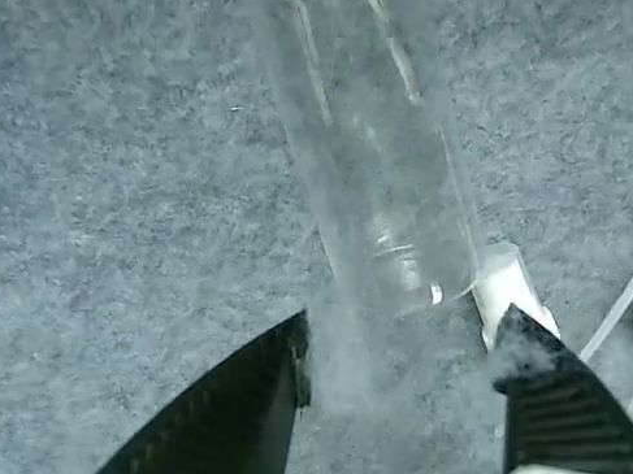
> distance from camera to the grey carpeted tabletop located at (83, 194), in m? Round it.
0.19m
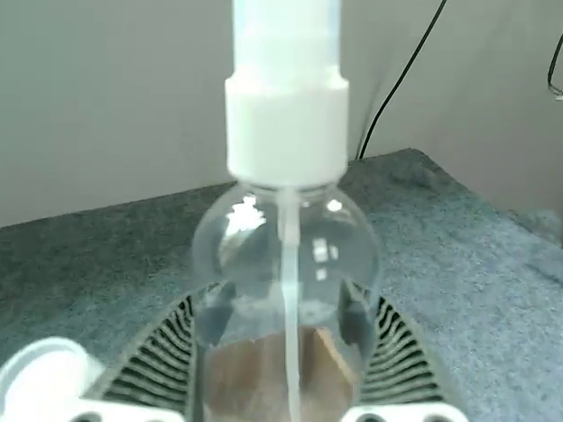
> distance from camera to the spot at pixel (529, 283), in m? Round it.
0.32m
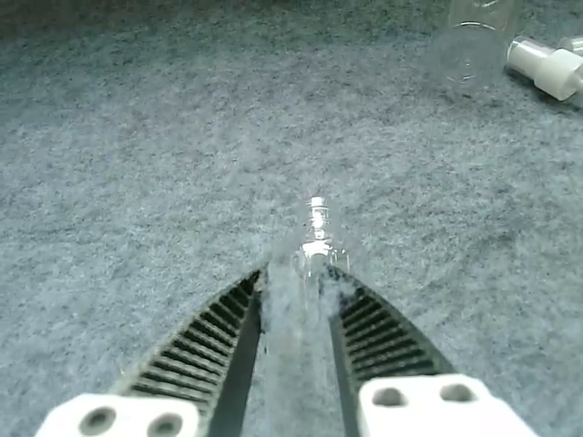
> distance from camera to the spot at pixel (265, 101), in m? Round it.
0.26m
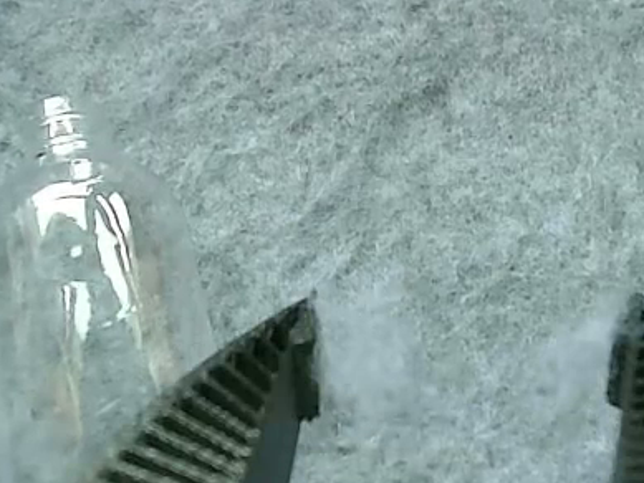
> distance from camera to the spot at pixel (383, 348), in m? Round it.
0.16m
